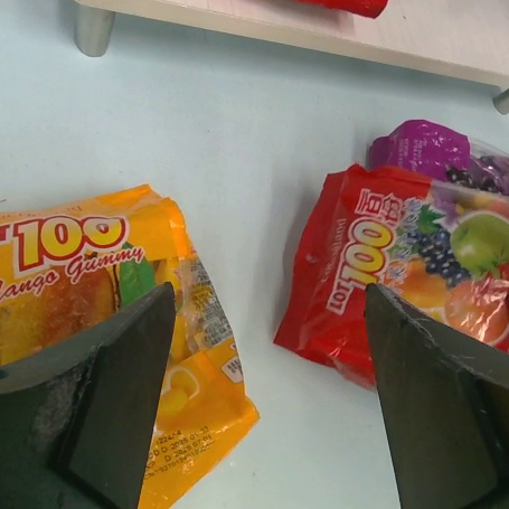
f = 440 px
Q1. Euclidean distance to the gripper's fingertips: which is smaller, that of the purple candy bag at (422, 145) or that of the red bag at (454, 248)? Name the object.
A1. The red bag

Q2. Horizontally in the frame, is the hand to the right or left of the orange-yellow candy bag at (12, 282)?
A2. Right

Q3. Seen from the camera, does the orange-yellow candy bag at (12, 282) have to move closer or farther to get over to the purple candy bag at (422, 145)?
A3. Farther

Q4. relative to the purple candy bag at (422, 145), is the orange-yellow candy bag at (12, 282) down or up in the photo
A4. Down

